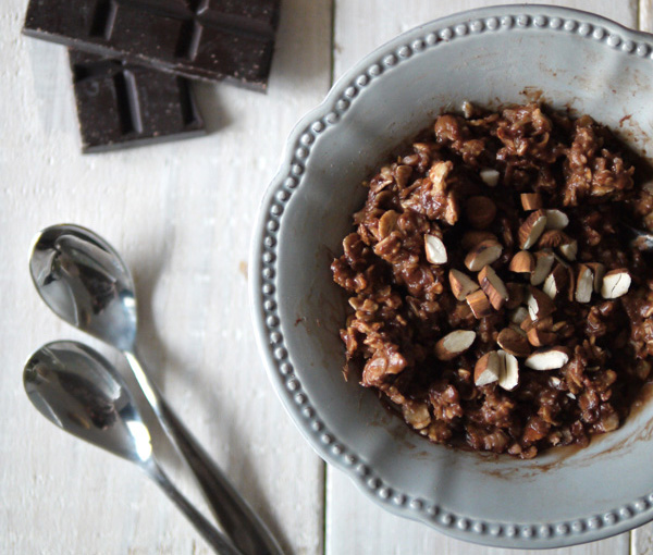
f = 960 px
How far away from the viewer does the sliced almond at [547, 358] sit?
Answer: The photo places the sliced almond at [547, 358] at a depth of 11.7 inches.
So is the spoon bowl at [87, 399] further from the camera than 20 inches, would you say? True or false?
Answer: false
Does the point at [409, 230] appear closer to the camera than the broken chocolate piece at [130, 103] in this picture? True or false?
Answer: true
How far off is the point at [122, 93] from whoever took this picture?
Answer: From the lens, the point at [122, 93] is about 14.1 inches away.
Can you tell how far the point at [179, 42] is from the camera?
Answer: The point at [179, 42] lies at roughly 13.7 inches from the camera.
How far are the sliced almond at [547, 358] and the broken chocolate piece at [130, 103] from each other?
Answer: The Euclidean distance from the sliced almond at [547, 358] to the broken chocolate piece at [130, 103] measures 7.1 inches.
The point at [75, 151] is less than 20 inches from camera, true? True or false?
Answer: true
